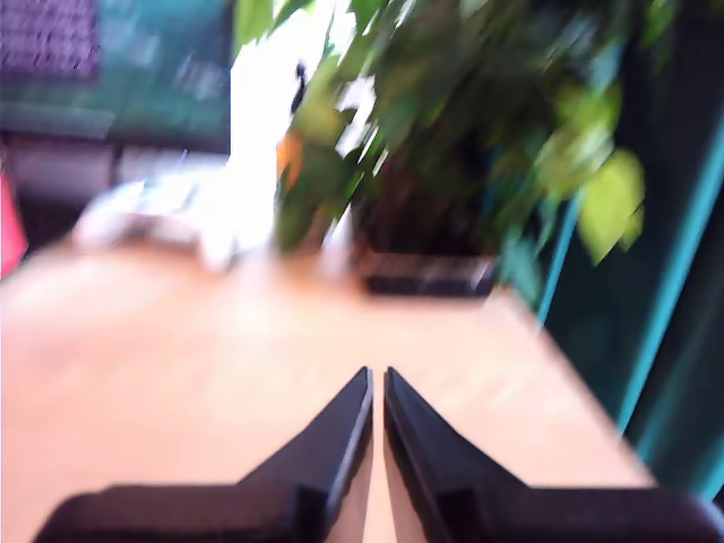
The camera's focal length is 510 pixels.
How far into the scene is the surface at column 157, row 433, counting from the camera? (in cm) Digits only. 30.7
In this image, is the surface at column 460, row 464 over 10cm away from the camera? no
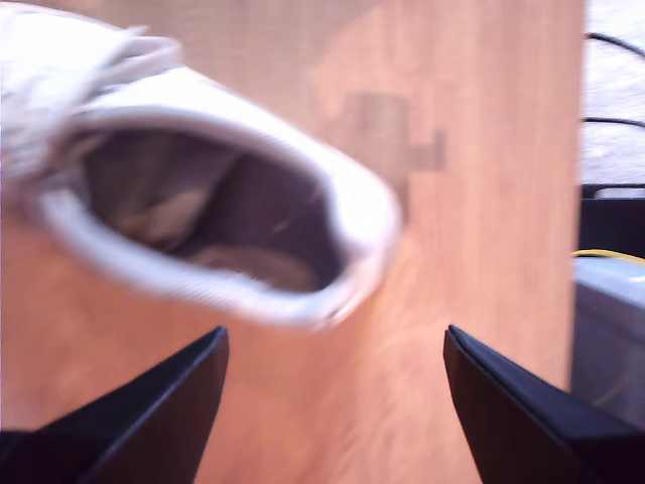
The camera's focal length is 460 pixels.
How far into the scene is the surface at column 619, row 464, counting from the camera? (in cm) Digits only. 6.5
In this image, is the surface at column 578, row 117 over 60cm away from the camera? no
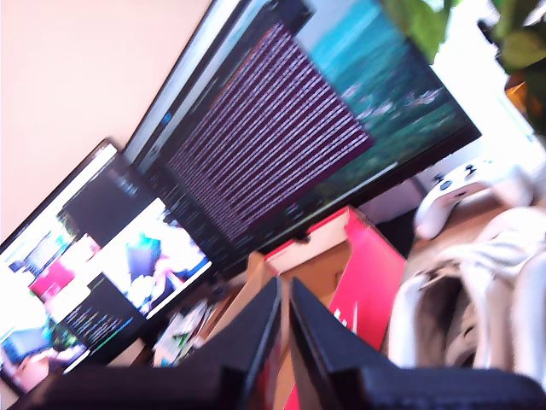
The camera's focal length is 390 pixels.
How far into the scene is the surface at column 144, row 132, counting from the camera? (in cm) Digits only. 71.0
In this image, is the surface at column 70, row 312 over 200cm away from the camera? no
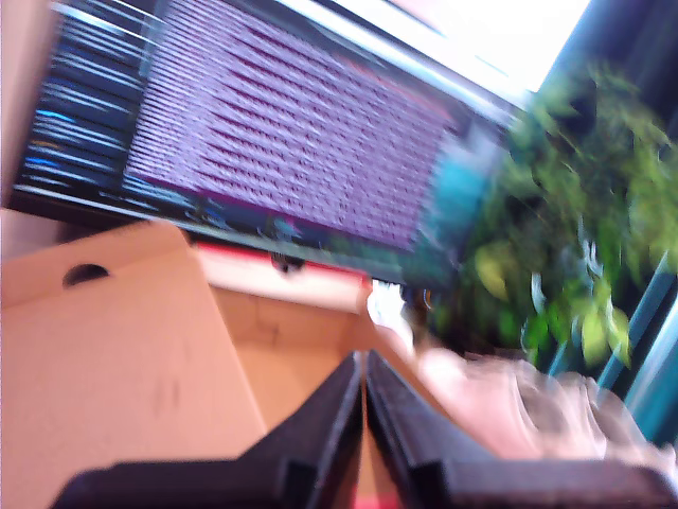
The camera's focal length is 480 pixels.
How far into the scene is the surface at column 206, row 165, counting from the camera? (in cm) Digits only. 49.9
In this image, is the surface at column 512, row 90 over 40cm away from the camera? yes
